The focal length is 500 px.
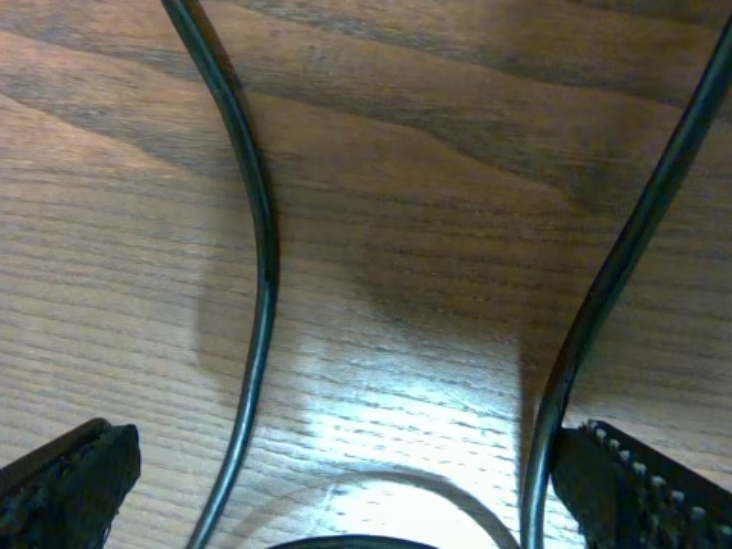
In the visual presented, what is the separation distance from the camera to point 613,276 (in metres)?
0.102

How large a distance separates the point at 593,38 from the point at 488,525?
0.108 metres

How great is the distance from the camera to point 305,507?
0.125 meters

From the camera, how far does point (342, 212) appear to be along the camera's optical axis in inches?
4.30

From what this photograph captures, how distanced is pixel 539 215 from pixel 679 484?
5.4 cm

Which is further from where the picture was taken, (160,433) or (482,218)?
(160,433)

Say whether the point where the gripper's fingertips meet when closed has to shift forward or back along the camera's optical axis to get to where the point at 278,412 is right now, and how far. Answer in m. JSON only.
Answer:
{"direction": "forward", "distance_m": 0.026}

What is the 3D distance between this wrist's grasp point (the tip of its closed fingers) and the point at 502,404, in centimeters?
3.9

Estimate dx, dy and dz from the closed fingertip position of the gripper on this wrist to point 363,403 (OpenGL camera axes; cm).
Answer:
(0.4, 0.4, -2.2)

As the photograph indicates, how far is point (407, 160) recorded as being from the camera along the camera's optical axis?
0.344 feet

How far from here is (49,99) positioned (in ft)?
0.378

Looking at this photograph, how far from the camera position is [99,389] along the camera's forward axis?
12.8cm

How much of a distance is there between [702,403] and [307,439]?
8.7 centimetres

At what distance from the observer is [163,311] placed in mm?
121

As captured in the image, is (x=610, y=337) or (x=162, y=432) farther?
(x=162, y=432)

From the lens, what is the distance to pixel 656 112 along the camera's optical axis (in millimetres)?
96

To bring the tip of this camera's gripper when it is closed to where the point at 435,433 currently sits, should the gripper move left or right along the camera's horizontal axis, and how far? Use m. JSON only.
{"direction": "right", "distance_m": 0.020}

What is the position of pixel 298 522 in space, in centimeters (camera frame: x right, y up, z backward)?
(-1.7, -6.3, -12.6)

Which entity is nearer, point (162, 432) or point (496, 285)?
point (496, 285)

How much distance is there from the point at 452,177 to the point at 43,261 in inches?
4.09

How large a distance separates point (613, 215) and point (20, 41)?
0.456ft

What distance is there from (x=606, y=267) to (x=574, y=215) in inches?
0.49

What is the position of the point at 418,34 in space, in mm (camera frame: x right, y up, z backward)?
(11, 48, -100)

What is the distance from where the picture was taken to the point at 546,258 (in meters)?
0.104

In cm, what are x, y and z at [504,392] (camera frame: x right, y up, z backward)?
(3.1, -2.6, -11.1)
